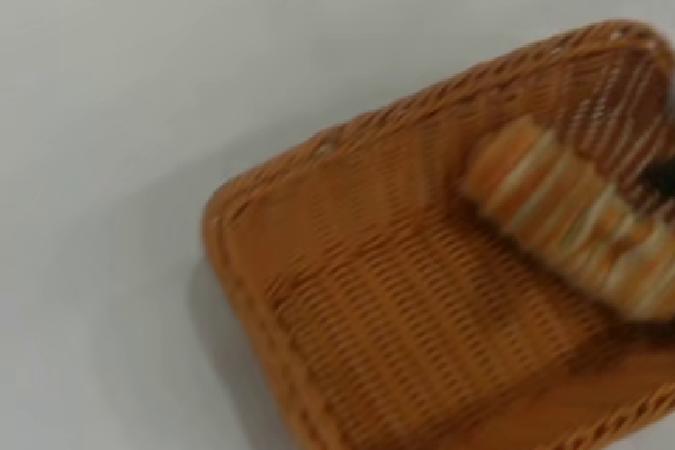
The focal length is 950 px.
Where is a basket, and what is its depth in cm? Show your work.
Position in the image: (439, 371)
Edges: (418, 93), (596, 449)
Size in pixels = sqrt((596 - 418)**2 + (449 - 93)**2) = 398 px
Actual size ~ 20.6 cm
Distance = focal length * actual size / size in pixels = 950 * 20.6 / 398 = 49.2 cm
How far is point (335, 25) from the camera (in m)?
0.619
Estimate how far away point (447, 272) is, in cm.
55.8
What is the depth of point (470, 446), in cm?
50.9
